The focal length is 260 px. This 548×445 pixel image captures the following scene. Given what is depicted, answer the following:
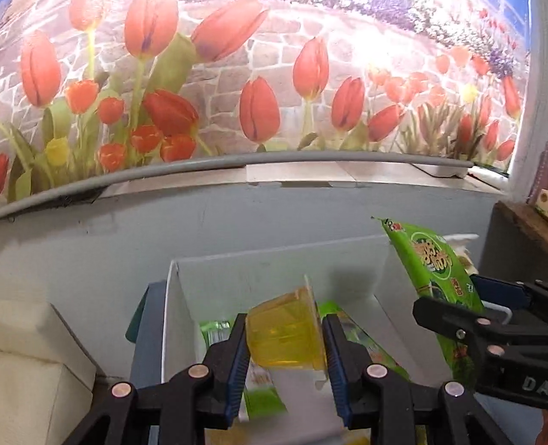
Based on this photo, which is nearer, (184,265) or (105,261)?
(184,265)

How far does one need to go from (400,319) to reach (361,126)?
0.321 m

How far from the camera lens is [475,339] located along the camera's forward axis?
0.087 m

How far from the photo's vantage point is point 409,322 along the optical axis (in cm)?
29.8

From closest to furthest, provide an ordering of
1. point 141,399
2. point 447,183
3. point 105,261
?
point 141,399
point 105,261
point 447,183

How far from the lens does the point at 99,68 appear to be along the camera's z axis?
0.271 metres

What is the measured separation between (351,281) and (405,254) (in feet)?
0.667

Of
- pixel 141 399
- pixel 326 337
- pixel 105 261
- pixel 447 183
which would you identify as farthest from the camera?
pixel 447 183

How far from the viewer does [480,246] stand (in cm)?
62.0

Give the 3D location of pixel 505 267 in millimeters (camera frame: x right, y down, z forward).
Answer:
(897, 144, 716)

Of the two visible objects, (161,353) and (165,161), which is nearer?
(161,353)

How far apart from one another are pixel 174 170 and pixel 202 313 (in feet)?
0.700

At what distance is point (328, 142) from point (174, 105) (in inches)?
9.93

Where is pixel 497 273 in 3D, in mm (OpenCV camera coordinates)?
(843, 164, 718)

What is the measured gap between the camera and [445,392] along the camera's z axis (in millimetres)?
55

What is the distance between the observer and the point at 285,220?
1.598ft

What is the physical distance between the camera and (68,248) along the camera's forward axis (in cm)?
43.7

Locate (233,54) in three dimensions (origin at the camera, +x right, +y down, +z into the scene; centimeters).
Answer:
(-5.9, -23.9, 31.6)

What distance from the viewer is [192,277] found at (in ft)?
0.955

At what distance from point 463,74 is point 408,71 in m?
0.164

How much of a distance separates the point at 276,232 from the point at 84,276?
1.469ft

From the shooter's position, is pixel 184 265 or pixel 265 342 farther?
pixel 184 265

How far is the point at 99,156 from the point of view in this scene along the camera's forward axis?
1.102 feet
